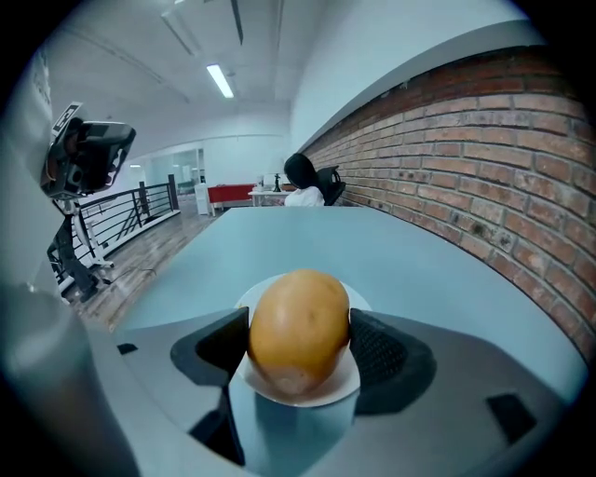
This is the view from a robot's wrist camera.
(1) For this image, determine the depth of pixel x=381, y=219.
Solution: Roughly 1.9 feet.
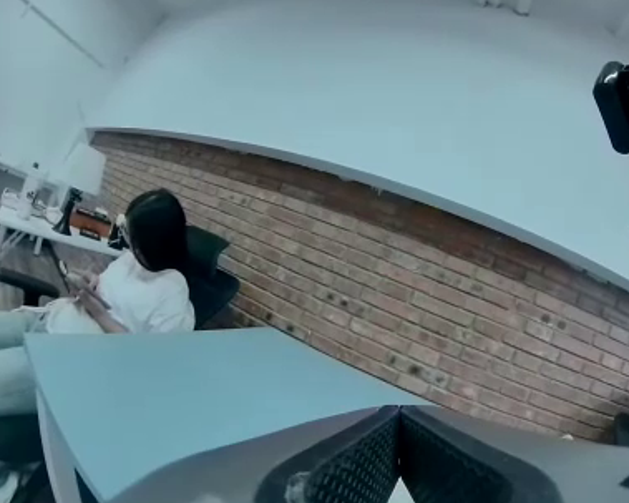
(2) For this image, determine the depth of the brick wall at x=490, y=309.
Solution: Roughly 2.3 feet.
